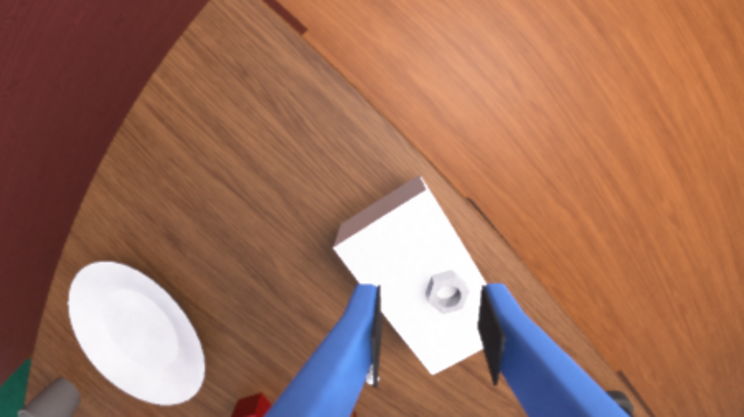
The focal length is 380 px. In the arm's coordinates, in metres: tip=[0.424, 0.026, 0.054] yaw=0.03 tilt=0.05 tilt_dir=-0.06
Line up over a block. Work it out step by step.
Block: at (249, 412)
Going straight down, the gripper lands at: (409, 214)
Offset right in the image ≈ -0.154 m
Offset up in the image ≈ -0.203 m
Image right, in the arm's axes = (cos(yaw), sin(yaw)) = (cos(0.03), sin(0.03)) = (1.000, 0.030)
Image up, in the arm's axes = (-sin(yaw), cos(yaw)) = (-0.030, 1.000)
Move = offset right * image right + offset up * image up = -0.154 * (1.000, 0.030) + (-0.203) * (-0.030, 1.000) = (-0.148, -0.208) m
Target = tip + move = (0.424, 0.026) + (-0.148, -0.208) = (0.276, -0.182) m
Length of the move = sqrt((-0.148)^2 + (-0.208)^2) = 0.255 m
Lined up to begin with (within 0.02 m)? 0.255 >= 0.02, so no
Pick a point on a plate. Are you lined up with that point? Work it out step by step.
Plate: at (136, 333)
Going straight down, the gripper lands at: (409, 214)
Offset right in the image ≈ -0.279 m
Offset up in the image ≈ -0.132 m
Image right, in the arm's axes = (cos(yaw), sin(yaw)) = (cos(0.03), sin(0.03)) = (1.000, 0.030)
Image up, in the arm's axes = (-sin(yaw), cos(yaw)) = (-0.030, 1.000)
Move = offset right * image right + offset up * image up = -0.279 * (1.000, 0.030) + (-0.132) * (-0.030, 1.000) = (-0.275, -0.140) m
Target = tip + move = (0.424, 0.026) + (-0.275, -0.140) = (0.149, -0.114) m
Length of the move = sqrt((-0.275)^2 + (-0.140)^2) = 0.309 m
Lined up (within 0.02 m)? 0.309 >= 0.02, so no
